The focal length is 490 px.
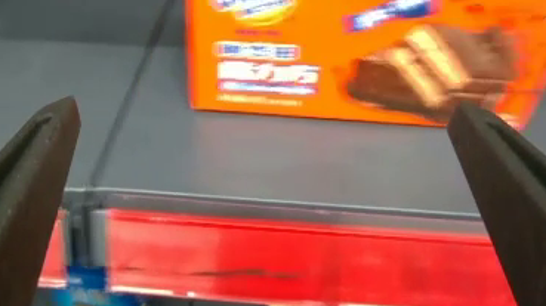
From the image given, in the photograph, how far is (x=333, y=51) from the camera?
0.259 m

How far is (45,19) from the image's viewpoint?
0.349m

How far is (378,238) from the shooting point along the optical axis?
231mm

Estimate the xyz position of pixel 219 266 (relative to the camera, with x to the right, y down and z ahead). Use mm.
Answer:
(-26, 55, 236)

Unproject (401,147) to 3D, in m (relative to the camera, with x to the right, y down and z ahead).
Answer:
(0.069, -0.004, 0.271)

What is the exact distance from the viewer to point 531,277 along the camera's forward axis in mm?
94

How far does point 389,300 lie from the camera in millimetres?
242

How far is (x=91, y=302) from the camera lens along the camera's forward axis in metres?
0.560

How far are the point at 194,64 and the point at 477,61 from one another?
15.0 centimetres

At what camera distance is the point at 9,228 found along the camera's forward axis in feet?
0.263

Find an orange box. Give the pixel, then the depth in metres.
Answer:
[383,12], 0.247 metres

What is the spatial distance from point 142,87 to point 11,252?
0.223m

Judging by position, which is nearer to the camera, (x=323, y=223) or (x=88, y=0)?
(x=323, y=223)

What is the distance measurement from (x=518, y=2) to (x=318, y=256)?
0.512 ft

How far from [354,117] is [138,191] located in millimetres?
128

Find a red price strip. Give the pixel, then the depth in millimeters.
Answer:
(355, 256), 234 millimeters

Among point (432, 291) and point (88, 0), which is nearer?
point (432, 291)

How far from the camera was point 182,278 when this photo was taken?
0.236 metres
